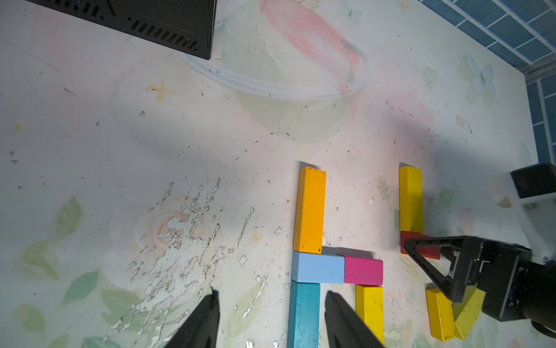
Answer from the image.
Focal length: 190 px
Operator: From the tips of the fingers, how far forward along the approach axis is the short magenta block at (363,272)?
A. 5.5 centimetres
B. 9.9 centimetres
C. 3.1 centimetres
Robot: B
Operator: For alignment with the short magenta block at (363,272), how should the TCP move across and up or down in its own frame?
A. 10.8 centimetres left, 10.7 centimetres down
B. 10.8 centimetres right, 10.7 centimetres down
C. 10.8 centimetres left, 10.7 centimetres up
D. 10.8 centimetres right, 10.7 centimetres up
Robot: B
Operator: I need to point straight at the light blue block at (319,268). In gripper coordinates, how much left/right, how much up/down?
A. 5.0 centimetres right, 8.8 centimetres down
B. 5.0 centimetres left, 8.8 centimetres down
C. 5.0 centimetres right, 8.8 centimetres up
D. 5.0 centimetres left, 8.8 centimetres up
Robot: A
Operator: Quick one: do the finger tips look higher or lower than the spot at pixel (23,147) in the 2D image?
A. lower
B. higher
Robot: A
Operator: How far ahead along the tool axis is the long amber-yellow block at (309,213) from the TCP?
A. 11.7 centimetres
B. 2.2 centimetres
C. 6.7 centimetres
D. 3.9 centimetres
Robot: A
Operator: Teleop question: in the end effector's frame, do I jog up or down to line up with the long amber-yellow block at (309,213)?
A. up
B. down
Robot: B
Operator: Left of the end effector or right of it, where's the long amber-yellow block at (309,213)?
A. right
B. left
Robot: A
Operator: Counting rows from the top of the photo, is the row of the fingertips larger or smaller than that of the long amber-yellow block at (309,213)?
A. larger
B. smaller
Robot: A
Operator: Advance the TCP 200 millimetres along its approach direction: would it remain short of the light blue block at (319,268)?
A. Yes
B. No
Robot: B
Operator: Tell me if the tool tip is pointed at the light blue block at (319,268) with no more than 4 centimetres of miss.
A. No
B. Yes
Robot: A
